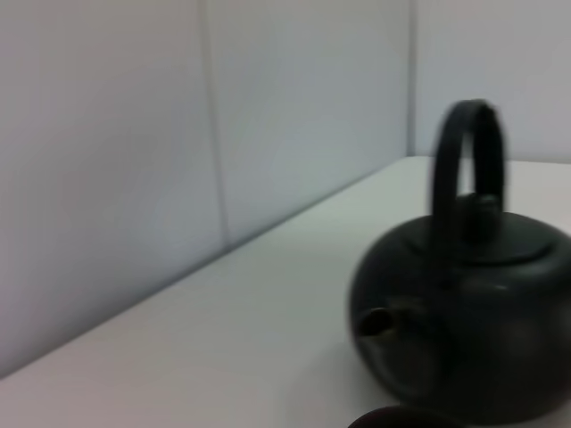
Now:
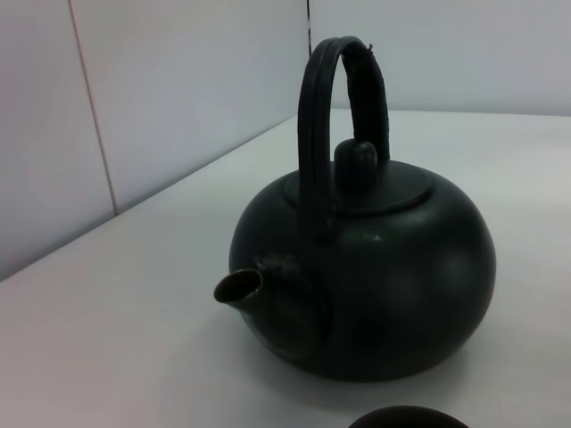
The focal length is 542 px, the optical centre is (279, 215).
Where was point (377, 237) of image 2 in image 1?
[500, 286]
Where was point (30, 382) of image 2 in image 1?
[166, 396]
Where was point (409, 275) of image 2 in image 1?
[532, 325]
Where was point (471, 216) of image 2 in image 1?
out of view
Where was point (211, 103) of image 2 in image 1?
[319, 150]
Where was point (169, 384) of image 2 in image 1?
[289, 410]
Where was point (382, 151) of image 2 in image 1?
[500, 203]
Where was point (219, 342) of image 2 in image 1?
[334, 376]
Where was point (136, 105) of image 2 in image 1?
[254, 151]
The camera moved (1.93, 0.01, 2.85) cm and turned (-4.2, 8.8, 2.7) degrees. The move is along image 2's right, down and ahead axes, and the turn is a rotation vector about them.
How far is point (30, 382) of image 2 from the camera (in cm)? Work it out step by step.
Match in image 1: (166, 396)
Lens distortion: small
Without the rotation = (166, 396) rotated by (4.2, -8.8, -2.7) degrees = (87, 367)
Disparity in x = 87 - 30 = 57 px
Pixels from centre = 87 - 279 = -192 px
Depth = (focal length * move right - pixels from centre * move ahead) / disparity = (542 * 1.93 - (-192) * 2.85) / 57 = (1046.06 - (-547.2)) / 57 = 1593.26 / 57 = 28.0 cm
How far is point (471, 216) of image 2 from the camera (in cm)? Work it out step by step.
Match in image 1: out of view, so can't triangulate
Estimated depth ≈ 26.0 cm
